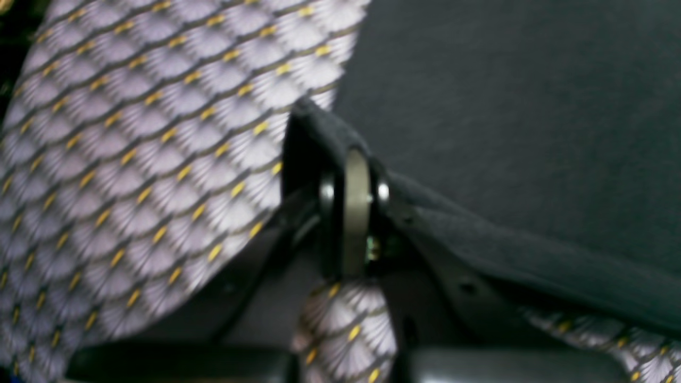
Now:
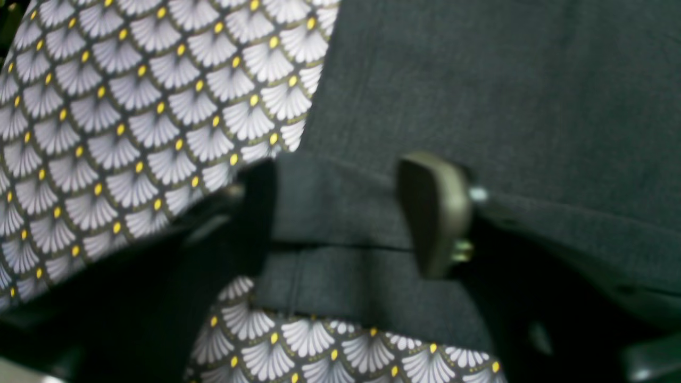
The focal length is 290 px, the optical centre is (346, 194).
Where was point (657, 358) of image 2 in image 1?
on the gripper
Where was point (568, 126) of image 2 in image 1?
[620, 40]
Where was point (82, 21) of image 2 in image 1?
out of view
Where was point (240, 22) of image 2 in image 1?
out of view
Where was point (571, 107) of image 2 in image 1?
[623, 21]
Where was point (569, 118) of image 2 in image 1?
[620, 32]
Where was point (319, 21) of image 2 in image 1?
out of view
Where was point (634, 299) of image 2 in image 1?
on the gripper
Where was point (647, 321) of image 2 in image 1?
on the gripper
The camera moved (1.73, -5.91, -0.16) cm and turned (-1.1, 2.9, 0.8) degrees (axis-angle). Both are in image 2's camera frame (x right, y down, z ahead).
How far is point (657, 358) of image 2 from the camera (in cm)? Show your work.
Same point in image 1: it moves with the camera, so can't triangulate
Estimated depth ≈ 4.2 cm
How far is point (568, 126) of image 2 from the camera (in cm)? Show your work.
Same point in image 1: (620, 40)
Lens distortion: small
Without the rotation = (620, 40) rotated by (1.1, -2.9, -0.8) degrees = (594, 36)
Parallax in y = 36 − 126 = -90 px
Pixels from centre = 36 − 194 = -158 px
Depth = (focal length × move down − pixels from centre × move ahead) / parallax = (290 × (-5.91) − (-158) × (-0.16)) / (-90) = (-1713.9 − 25.28) / (-90) = -1739.18 / (-90) = 19.3 cm
